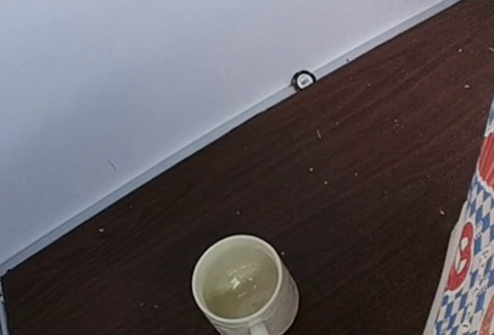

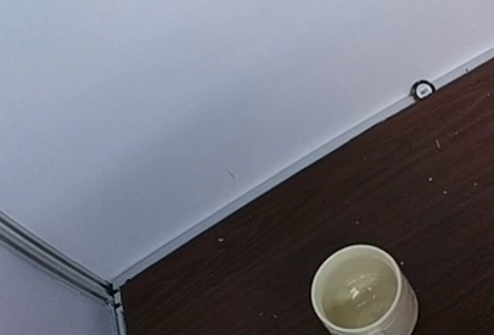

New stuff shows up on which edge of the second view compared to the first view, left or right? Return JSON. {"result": "left"}
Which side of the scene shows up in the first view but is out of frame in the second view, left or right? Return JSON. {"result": "right"}
